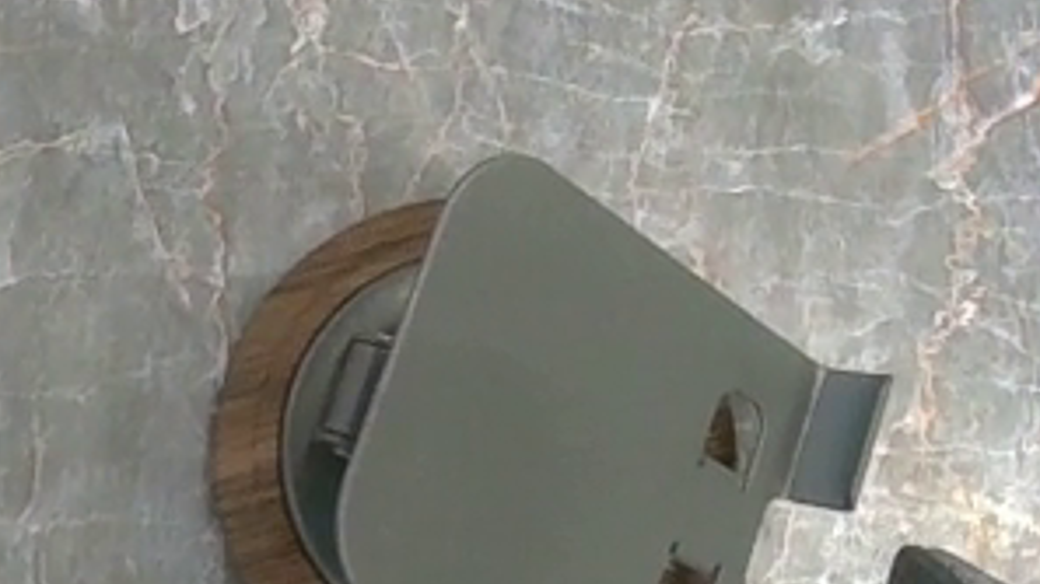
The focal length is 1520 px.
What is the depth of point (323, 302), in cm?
26.6
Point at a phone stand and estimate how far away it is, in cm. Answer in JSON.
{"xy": [520, 421], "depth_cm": 21.8}
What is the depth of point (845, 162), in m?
0.294
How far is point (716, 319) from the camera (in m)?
0.248
